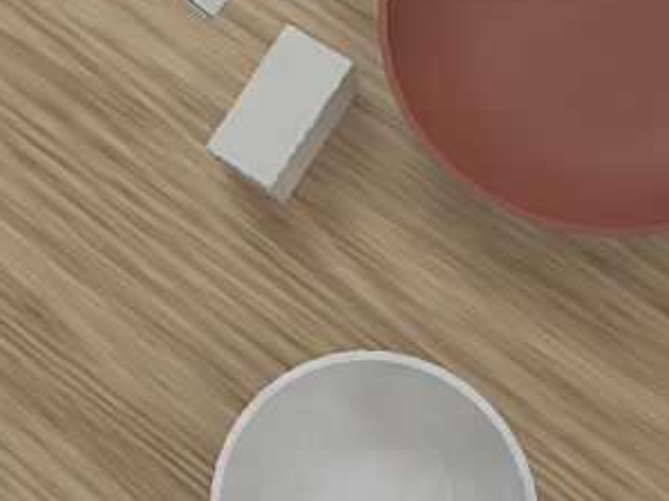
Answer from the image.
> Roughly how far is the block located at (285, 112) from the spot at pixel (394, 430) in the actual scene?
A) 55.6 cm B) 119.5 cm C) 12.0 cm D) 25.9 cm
C
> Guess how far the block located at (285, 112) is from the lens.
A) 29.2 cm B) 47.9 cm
A
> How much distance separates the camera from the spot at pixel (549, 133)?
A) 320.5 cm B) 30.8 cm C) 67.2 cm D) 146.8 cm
B
